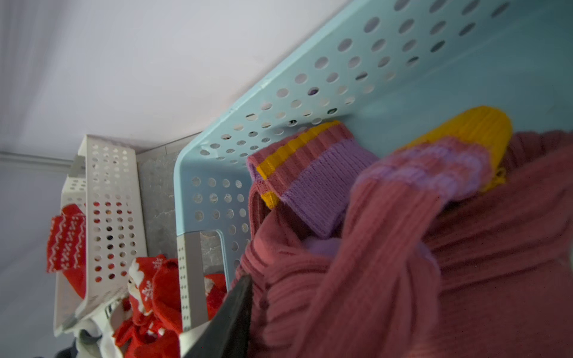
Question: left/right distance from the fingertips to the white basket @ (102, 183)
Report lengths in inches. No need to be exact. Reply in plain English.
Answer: Looks like 14in left.

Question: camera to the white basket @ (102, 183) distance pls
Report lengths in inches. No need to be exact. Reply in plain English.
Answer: Close to 15in.

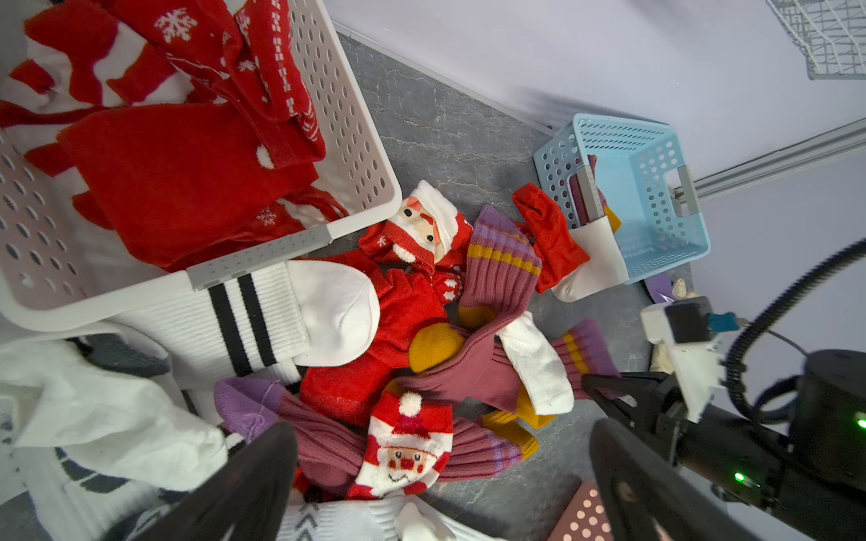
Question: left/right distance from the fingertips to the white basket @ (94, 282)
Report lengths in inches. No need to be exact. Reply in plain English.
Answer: Looks like 9in left.

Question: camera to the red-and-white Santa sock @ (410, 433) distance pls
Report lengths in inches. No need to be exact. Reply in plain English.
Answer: Close to 10in.

